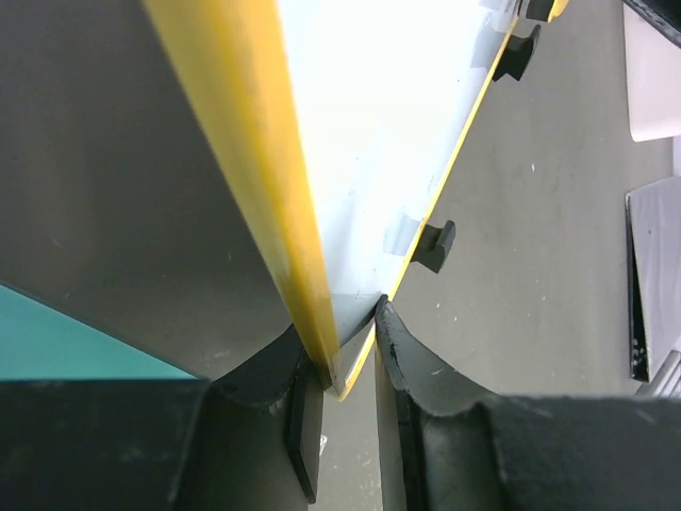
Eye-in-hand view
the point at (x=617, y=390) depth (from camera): 493 millimetres
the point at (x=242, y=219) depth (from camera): 158 millimetres
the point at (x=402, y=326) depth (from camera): 115 millimetres
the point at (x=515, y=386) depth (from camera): 315 millimetres
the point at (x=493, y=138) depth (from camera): 281 millimetres
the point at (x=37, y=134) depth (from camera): 115 millimetres
